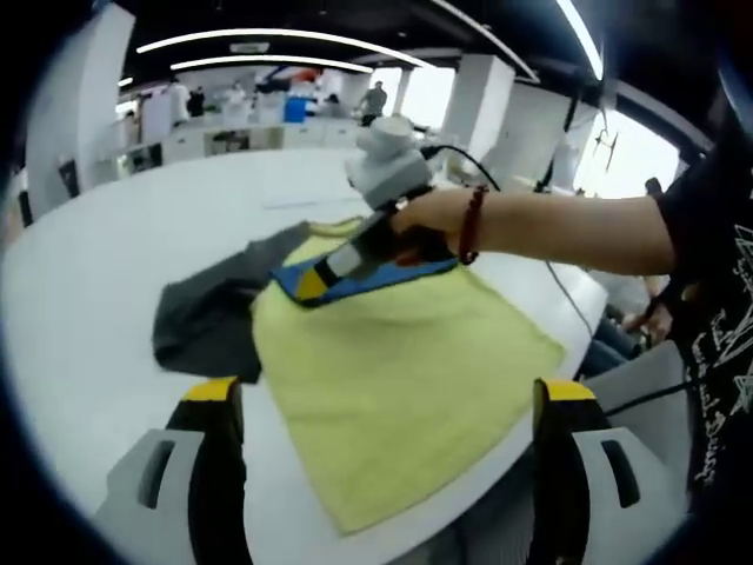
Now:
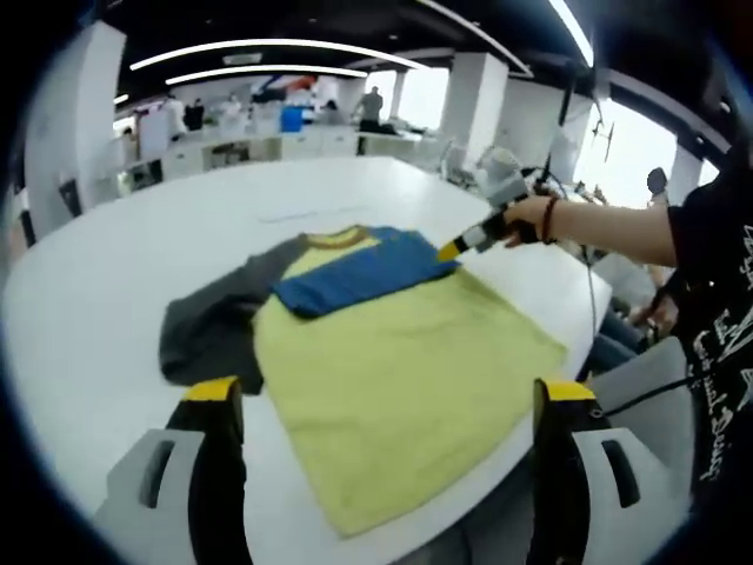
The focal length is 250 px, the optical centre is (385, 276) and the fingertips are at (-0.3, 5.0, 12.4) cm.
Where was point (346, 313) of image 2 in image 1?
[347, 303]
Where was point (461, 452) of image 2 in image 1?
[460, 449]
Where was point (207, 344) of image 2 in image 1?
[204, 328]
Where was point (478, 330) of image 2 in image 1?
[476, 326]
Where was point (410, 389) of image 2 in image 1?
[409, 382]
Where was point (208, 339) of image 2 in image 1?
[206, 323]
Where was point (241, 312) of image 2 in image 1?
[241, 296]
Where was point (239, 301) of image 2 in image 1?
[239, 286]
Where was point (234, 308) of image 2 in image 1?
[234, 293]
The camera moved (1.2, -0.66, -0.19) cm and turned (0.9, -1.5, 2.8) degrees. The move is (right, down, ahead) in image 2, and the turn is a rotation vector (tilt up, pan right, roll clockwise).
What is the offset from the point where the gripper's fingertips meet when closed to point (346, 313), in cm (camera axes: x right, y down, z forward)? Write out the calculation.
Same point in image 1: (347, 303)
Lens distortion: small
Corrected for the turn = (347, 303) rotated by (-0.9, 1.5, -2.8) degrees = (355, 309)
Disparity in x = 355 - 346 = 9 px, too small to triangulate
Estimated depth: about 31.6 cm
Right of the camera = (x - centre x) * depth / focal length = (346 - 385) * 31.6 / 250 = -4.9 cm
Down from the camera = (y - centre y) * depth / focal length = (313 - 276) * 31.6 / 250 = 4.7 cm
Offset = (right, down, depth) - fingertips = (-4.9, 4.7, 31.6) - (-0.3, 5.0, 12.4) = (-4.6, -0.3, 19.2) cm
Is that point where the fingertips would close? no
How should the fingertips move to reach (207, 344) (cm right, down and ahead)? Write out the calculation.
Same point in image 1: (204, 328)
Lens distortion: too large to triangulate
Estimated depth: about 22.6 cm
Right of the camera: about -20.5 cm
Down from the camera: about 7.8 cm
Offset = (right, down, depth) - fingertips = (-20.5, 7.8, 22.6) - (-0.3, 5.0, 12.4) = (-20.2, 2.8, 10.2) cm
Is that point where the fingertips would close? no
